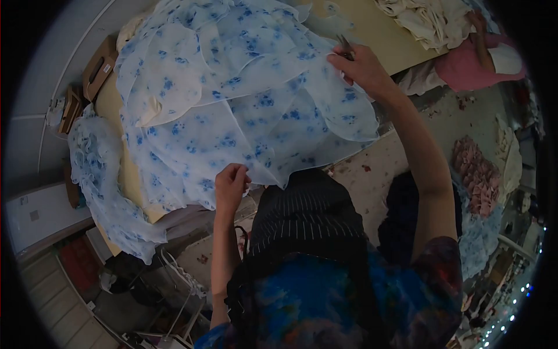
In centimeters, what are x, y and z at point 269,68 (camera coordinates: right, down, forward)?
(-1.6, -22.4, 30.2)

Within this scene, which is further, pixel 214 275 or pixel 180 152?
pixel 180 152

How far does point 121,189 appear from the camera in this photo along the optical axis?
2.004 ft

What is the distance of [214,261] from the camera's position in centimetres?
36.3

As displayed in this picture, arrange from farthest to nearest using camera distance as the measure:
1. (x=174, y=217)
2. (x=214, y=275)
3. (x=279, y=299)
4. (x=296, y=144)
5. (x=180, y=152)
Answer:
(x=174, y=217)
(x=296, y=144)
(x=180, y=152)
(x=214, y=275)
(x=279, y=299)

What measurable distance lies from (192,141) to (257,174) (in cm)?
21.6

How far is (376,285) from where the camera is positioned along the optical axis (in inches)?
6.40

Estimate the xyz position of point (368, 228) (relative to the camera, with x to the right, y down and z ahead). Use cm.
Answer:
(78.5, 40.7, 136.3)

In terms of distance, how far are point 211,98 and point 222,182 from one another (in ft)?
0.676

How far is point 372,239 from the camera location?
1398 millimetres

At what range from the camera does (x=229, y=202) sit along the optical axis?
1.223 feet

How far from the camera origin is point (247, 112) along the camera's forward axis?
17.45 inches

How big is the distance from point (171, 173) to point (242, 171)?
27.1 centimetres

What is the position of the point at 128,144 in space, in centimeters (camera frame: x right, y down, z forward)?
(-52.0, -12.8, 45.5)

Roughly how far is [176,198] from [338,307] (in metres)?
0.579

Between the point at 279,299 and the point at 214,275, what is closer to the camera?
the point at 279,299

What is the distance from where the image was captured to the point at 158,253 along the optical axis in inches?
56.92

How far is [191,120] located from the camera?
412 millimetres

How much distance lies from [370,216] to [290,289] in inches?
54.36

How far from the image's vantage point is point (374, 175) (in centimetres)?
126.8

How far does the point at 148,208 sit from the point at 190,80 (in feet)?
1.913

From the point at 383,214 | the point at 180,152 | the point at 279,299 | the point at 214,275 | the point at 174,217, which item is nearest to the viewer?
the point at 279,299

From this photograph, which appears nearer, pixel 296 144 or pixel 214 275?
pixel 214 275
